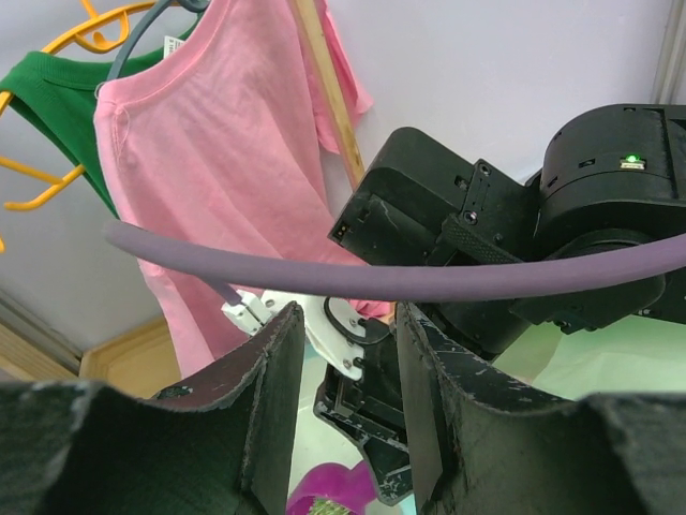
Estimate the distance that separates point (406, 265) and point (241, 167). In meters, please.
0.28 m
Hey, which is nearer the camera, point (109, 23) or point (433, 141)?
point (433, 141)
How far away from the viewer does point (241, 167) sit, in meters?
0.44 m
